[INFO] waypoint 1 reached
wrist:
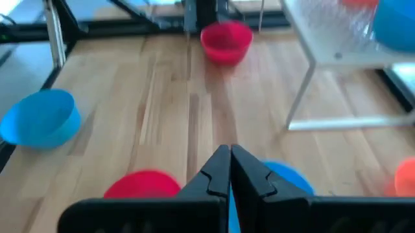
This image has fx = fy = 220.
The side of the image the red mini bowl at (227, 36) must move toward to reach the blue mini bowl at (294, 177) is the right.
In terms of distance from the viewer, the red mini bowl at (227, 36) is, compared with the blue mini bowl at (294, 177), farther.
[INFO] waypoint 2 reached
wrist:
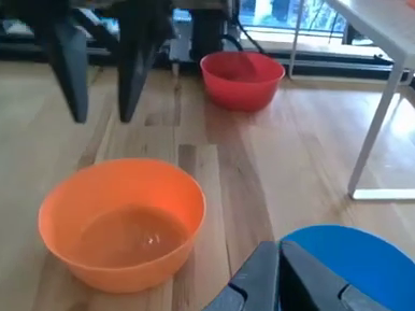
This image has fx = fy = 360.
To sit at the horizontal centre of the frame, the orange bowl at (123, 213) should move right.
